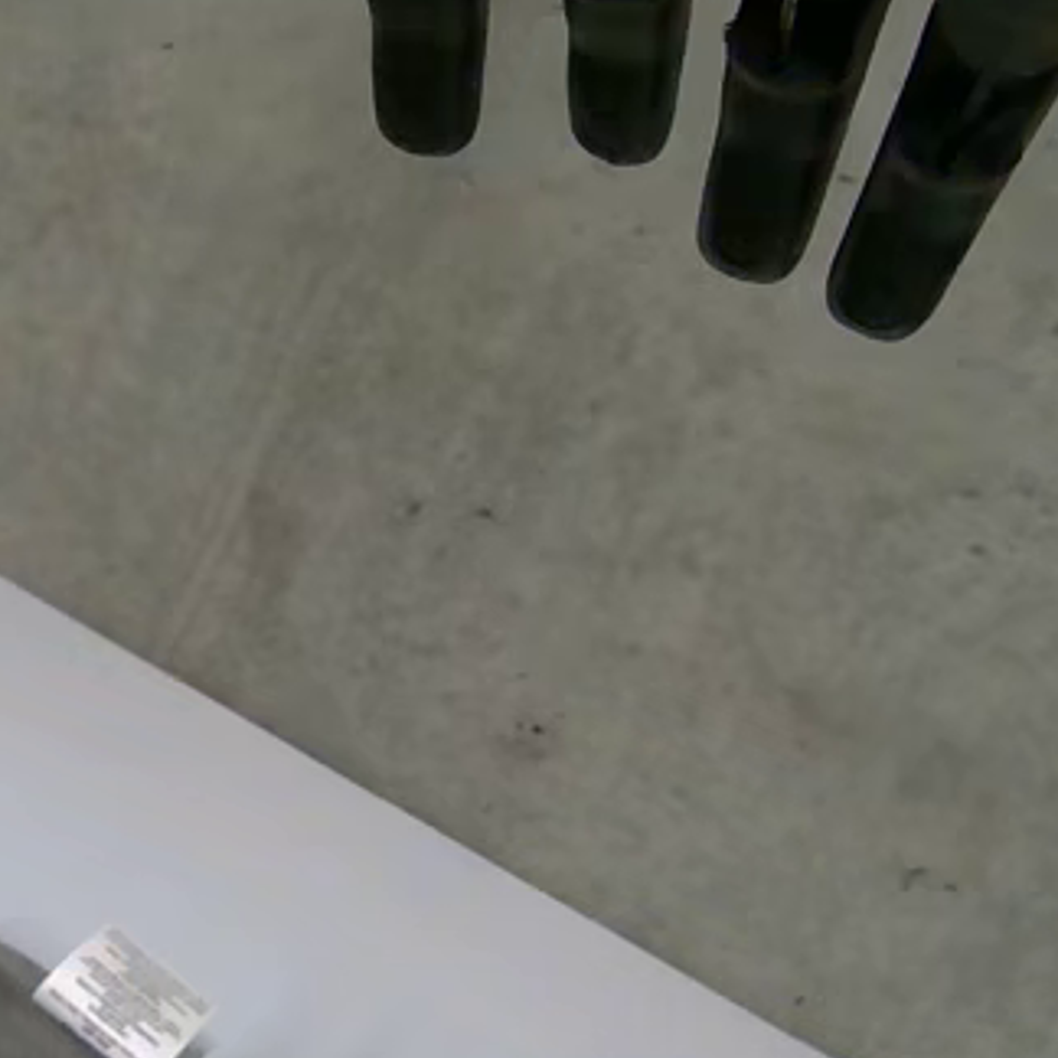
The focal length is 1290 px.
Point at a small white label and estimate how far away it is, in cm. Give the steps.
Pixel: (109, 991)
Opposite edges: (70, 959), (180, 1051)
Size in pixels = sqrt((180 - 70)**2 + (1051 - 959)**2) = 143 px
Physical size ~ 4.4 cm
Distance = focal length * physical size / size in pixels = 1290 * 4.4 / 143 = 39.7 cm
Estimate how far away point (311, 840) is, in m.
0.637
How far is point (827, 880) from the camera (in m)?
0.657
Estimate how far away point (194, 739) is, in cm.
67.7
